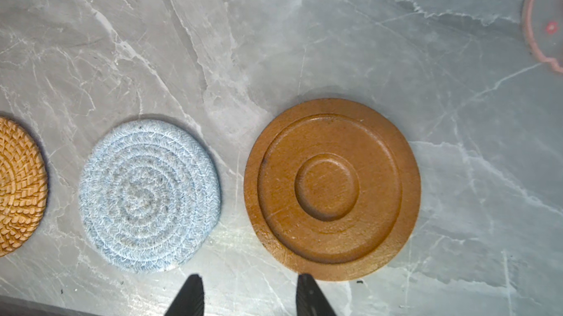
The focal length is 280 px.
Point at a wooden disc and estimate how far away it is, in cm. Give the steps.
Location: (331, 169)
Edges: (244, 189), (420, 189)
Apparent span = 420 − 244 = 176 px
True span ≈ 11.1 cm
Depth = focal length × true span / apparent span = 280 × 11.1 / 176 = 17.7 cm
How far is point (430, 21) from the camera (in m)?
0.179
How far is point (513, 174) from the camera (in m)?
0.172
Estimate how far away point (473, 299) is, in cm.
17.5
